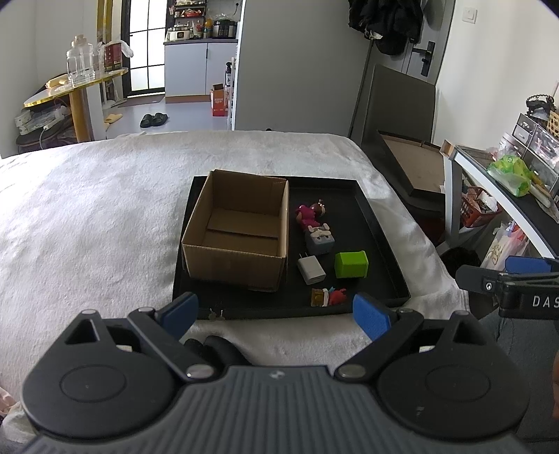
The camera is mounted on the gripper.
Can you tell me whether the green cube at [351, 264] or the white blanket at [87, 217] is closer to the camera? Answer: The green cube, I think.
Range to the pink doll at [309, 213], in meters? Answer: The depth is 0.502 m.
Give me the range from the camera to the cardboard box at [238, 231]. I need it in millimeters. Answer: Around 476 mm.
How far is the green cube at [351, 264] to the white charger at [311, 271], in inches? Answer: Roughly 2.6 in in a straight line.
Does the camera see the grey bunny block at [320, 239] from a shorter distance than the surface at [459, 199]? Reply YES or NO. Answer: YES.
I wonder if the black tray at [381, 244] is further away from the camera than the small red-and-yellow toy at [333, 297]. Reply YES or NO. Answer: YES.
